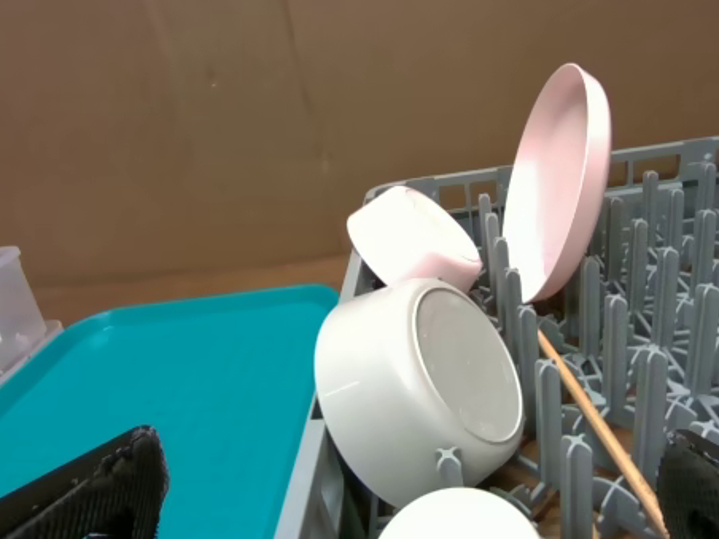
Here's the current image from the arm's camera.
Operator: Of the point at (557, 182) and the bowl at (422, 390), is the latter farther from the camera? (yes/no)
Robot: No
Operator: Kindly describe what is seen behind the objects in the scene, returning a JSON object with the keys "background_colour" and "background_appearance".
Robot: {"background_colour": "brown", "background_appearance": "a plain, mostly smooth upright surface with faint marks"}
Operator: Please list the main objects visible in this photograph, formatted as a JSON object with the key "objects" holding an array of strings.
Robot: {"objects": ["grey dish rack", "teal tray", "pale pink shallow dish", "pale pink and white cup or bowl", "white bowl-like vessel", "partly visible white rounded item", "thin wooden stick", "translucent plastic container", "black gripper fingers"]}
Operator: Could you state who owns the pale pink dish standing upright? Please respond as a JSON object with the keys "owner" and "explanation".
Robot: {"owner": null, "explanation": "The ownership of the dish cannot be determined from the photograph."}
